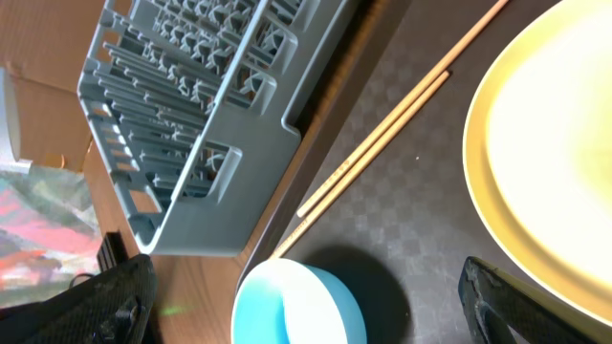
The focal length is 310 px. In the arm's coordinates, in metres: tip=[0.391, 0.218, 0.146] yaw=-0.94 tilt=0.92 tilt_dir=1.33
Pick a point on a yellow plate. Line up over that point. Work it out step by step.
Yellow plate: at (538, 133)
Spot straight below the gripper: (449, 262)
Error right in the picture ≈ 0.059 m
Error up in the picture ≈ 0.077 m
Picture right, in the arm's axes = (cos(yaw), sin(yaw)) = (cos(-0.94), sin(-0.94)) = (0.590, -0.808)
Picture up, in the arm's axes = (-sin(yaw), cos(yaw)) = (0.808, 0.590)
Move = error right × picture right + error up × picture up = 0.059 × (0.590, -0.808) + 0.077 × (0.808, 0.590) = (0.097, -0.002) m
Goal = tip + move = (0.391, 0.218) + (0.097, -0.002) = (0.488, 0.216) m
Distance to move = √(0.097² + (-0.002)²) = 0.097 m
Lined up to begin with (within 0.02 m)? 0.097 ≥ 0.02, so no
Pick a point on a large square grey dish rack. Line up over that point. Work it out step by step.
Large square grey dish rack: at (196, 86)
Spot straight below the gripper: (449, 262)
Error right in the picture ≈ -0.303 m
Error up in the picture ≈ 0.221 m
Picture right, in the arm's axes = (cos(yaw), sin(yaw)) = (cos(-0.94), sin(-0.94)) = (0.590, -0.808)
Picture up, in the arm's axes = (-sin(yaw), cos(yaw)) = (0.808, 0.590)
Move = error right × picture right + error up × picture up = -0.303 × (0.590, -0.808) + 0.221 × (0.808, 0.590) = (0.000, 0.375) m
Goal = tip + move = (0.391, 0.218) + (0.000, 0.375) = (0.391, 0.593) m
Distance to move = √(0.000² + 0.375²) = 0.375 m
Lined up to begin with (within 0.02 m)? 0.375 ≥ 0.02, so no
